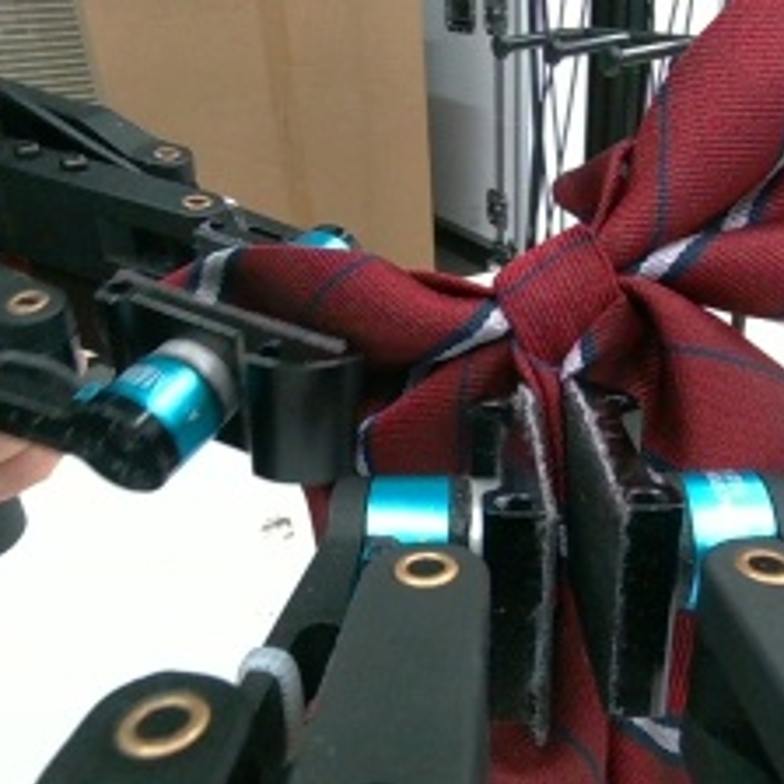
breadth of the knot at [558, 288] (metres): 0.017
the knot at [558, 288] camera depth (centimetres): 10.4
